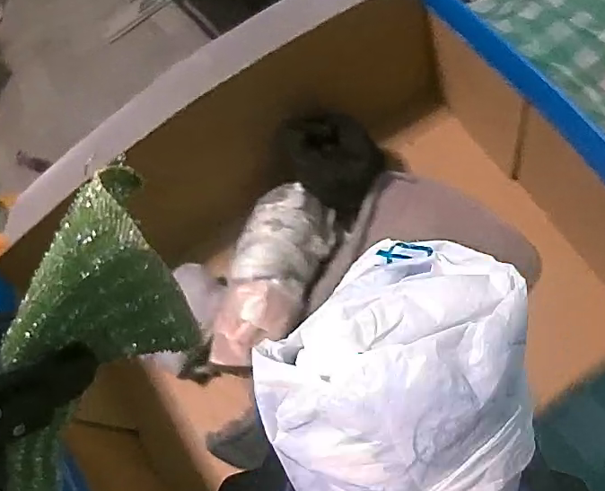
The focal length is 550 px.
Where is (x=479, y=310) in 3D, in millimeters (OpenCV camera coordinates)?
(28, 10, 84)

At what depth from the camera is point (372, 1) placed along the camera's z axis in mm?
290

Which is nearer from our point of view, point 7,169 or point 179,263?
point 179,263

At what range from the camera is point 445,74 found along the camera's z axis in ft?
1.115

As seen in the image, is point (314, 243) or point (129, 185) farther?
point (314, 243)

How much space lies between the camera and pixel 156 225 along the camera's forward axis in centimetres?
33.9

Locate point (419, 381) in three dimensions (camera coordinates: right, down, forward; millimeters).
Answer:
(17, 20, 79)

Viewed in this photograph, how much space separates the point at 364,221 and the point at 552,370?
140mm

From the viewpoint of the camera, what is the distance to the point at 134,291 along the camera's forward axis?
0.153 metres

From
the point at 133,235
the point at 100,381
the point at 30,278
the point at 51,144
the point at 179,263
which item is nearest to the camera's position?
the point at 133,235

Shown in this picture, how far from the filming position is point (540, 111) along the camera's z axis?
0.260 meters

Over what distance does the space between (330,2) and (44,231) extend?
0.993 ft

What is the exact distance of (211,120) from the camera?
0.996 ft

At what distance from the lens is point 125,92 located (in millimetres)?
1495

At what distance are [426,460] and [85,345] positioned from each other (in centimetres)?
11.8

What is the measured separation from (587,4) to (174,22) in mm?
1205

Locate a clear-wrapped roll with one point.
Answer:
[273, 240]

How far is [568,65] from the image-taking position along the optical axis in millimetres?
742
